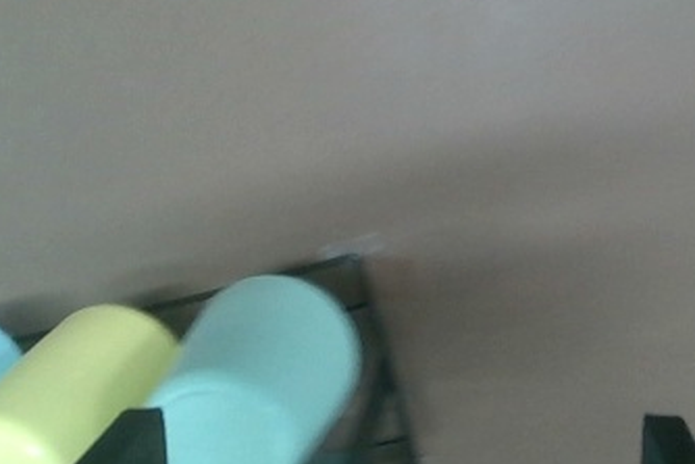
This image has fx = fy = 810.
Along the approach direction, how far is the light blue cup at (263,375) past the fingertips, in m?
About 0.124 m

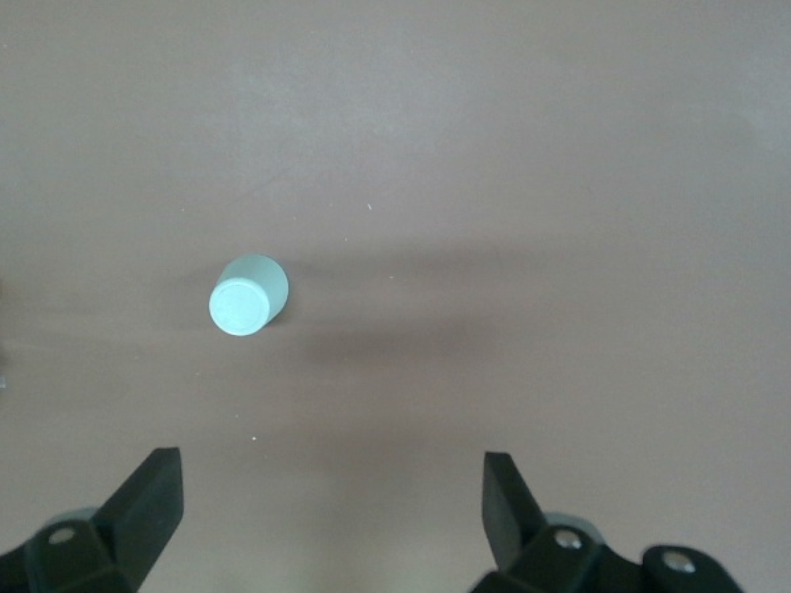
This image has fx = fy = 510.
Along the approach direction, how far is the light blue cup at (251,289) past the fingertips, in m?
About 0.313 m

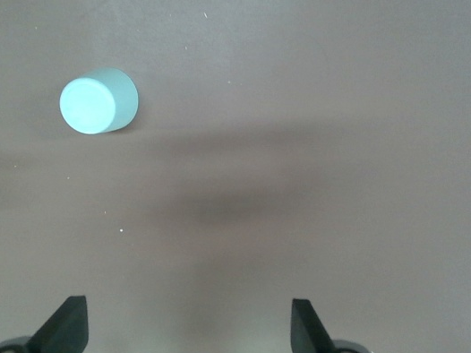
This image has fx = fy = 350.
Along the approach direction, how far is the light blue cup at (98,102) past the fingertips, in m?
About 0.197 m

